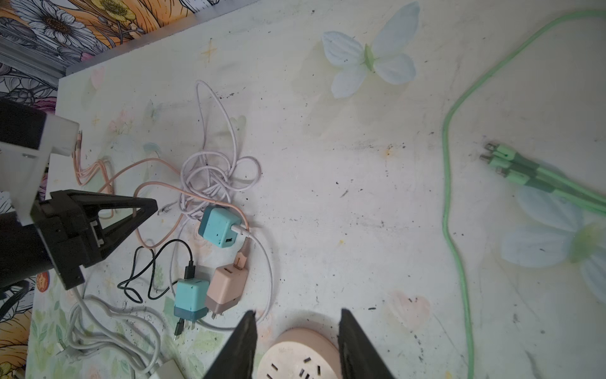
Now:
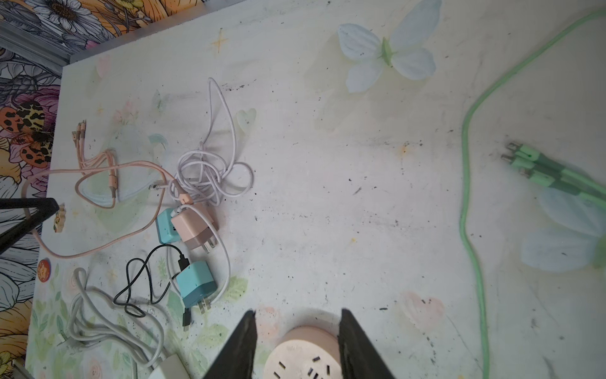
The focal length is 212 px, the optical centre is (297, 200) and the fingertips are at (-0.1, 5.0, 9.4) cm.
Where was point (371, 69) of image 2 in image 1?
[354, 75]
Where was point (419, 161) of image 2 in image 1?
[402, 163]
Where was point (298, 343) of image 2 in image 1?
[289, 345]
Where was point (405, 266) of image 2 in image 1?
[392, 265]
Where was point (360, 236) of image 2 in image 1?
[348, 238]
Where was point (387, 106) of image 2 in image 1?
[371, 111]
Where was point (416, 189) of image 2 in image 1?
[400, 191]
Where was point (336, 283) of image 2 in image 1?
[326, 284]
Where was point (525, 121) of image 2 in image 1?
[502, 123]
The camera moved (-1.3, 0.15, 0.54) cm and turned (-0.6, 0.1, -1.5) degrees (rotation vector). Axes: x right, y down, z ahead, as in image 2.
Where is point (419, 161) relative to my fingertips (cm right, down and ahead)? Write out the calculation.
Same point in image 1: (402, 163)
Lens distortion: small
With the camera's turn undone = (402, 163) rotated by (0.6, -0.1, 1.5) degrees = (403, 164)
Shift in x = 403 - 419 = -16 px
Pixels from centre = 403 - 297 = 106 px
Depth = (focal length * move right - pixels from centre * move ahead) / shift = (212 * (-1.3) - 106 * 0.54) / (-16) = (-275.6 - 57.24) / (-16) = -332.84 / (-16) = 20.8 cm
Right of the camera ~ 12.0 cm
Down from the camera ~ -3.6 cm
Offset = (right, down, depth) - fingertips = (12.0, -3.6, 20.8) - (-0.1, 5.0, 9.4) = (12.1, -8.6, 11.4) cm
Between the fingers? no
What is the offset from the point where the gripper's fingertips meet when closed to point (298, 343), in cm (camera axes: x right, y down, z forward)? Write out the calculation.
Same point in image 1: (289, 345)
Lens distortion: small
With the camera's turn undone = (289, 345) rotated by (0.6, -0.1, 1.5) degrees = (285, 342)
Shift in x = 285 - 298 = -13 px
Pixels from centre = 285 - 297 = -12 px
Depth = (focal length * move right - pixels from centre * move ahead) / shift = (212 * (-1.3) - (-12) * 0.54) / (-13) = (-275.6 - (-6.48)) / (-13) = -269.12 / (-13) = 20.7 cm
Right of the camera ~ 0.1 cm
Down from the camera ~ 13.0 cm
Offset = (right, down, depth) - fingertips = (0.1, 13.0, 20.7) - (-0.1, 5.0, 9.4) = (0.2, 8.0, 11.3) cm
Between the fingers? no
